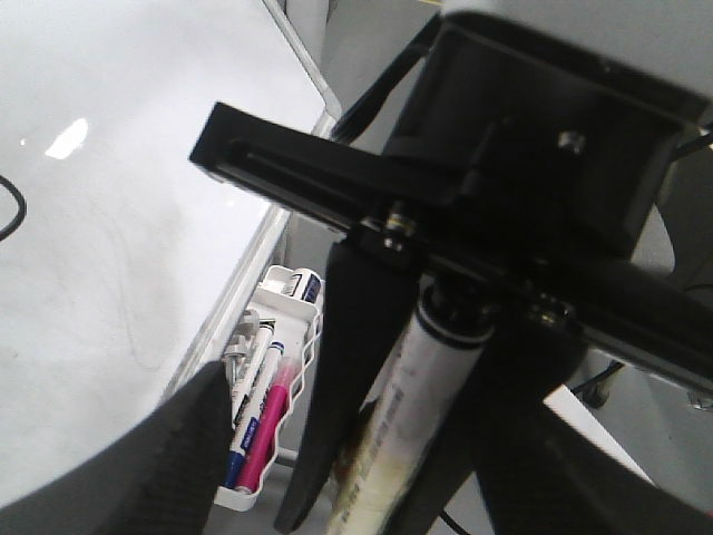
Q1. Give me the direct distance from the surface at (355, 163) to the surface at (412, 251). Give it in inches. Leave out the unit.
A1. 1.1

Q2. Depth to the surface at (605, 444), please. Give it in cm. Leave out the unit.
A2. 47.5

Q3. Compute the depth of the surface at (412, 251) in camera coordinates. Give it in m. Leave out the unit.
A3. 0.122

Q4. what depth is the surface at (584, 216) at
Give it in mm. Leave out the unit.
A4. 118

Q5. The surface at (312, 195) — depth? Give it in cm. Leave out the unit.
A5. 14.2

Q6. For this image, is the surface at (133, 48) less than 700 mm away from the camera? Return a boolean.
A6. True

